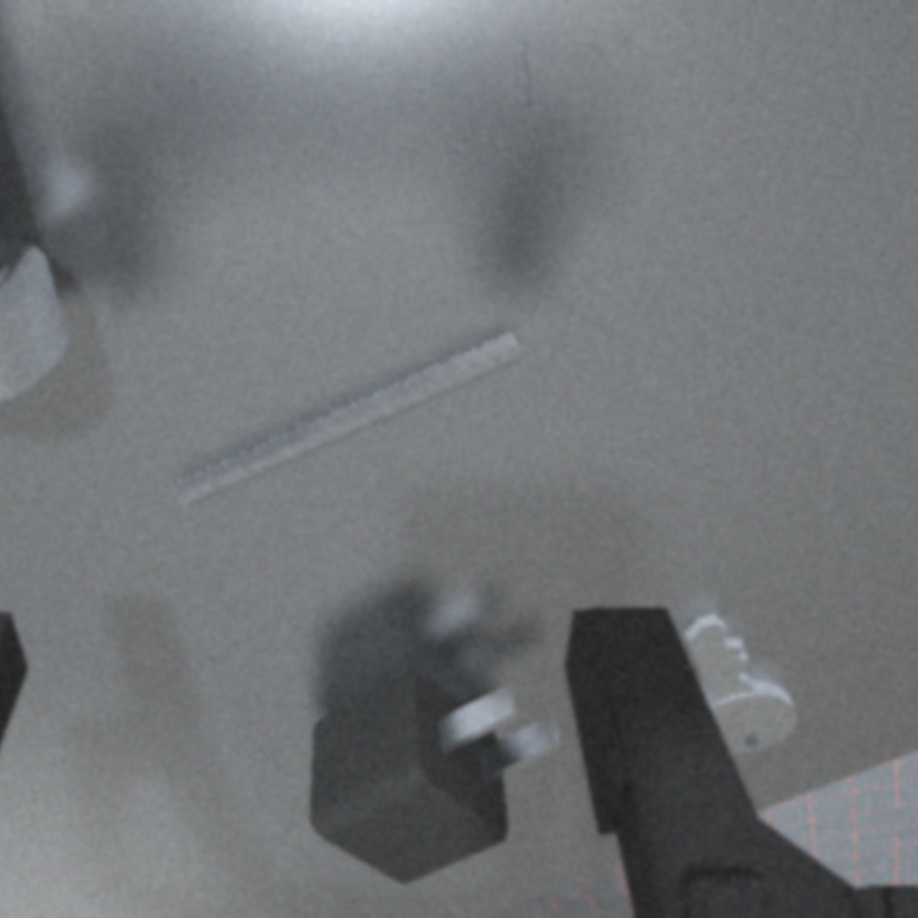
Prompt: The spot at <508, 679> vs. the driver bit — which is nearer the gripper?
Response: the driver bit

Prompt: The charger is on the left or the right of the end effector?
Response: right

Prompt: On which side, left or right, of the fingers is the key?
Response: right

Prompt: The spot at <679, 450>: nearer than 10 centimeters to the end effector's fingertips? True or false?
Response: true

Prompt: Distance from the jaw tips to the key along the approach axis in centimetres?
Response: 4.5 centimeters

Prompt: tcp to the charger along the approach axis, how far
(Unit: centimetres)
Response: 2.3 centimeters

